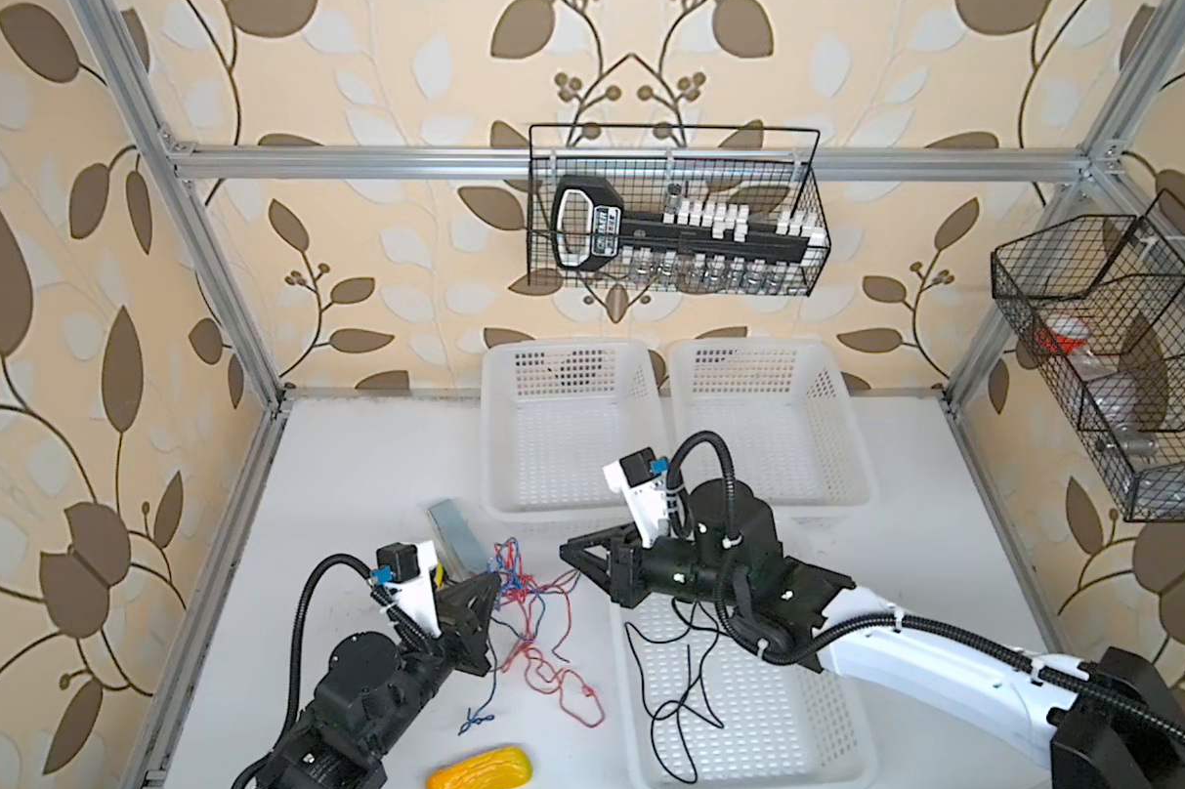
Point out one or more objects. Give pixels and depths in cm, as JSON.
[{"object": "black cable", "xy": [697, 778], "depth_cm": 81.5}, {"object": "red object in wire basket", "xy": [1069, 344], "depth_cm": 82.0}, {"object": "black socket holder tool", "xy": [592, 231], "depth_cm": 85.8}, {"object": "yellow plastic corn toy", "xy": [456, 783], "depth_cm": 79.4}]
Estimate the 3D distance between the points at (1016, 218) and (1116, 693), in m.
0.80
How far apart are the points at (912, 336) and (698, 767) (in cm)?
76.9
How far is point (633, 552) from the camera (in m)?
0.68
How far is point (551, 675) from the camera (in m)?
0.86
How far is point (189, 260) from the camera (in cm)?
102.6
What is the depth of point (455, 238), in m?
1.04
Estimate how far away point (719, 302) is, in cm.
112.5
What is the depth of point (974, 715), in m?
0.49
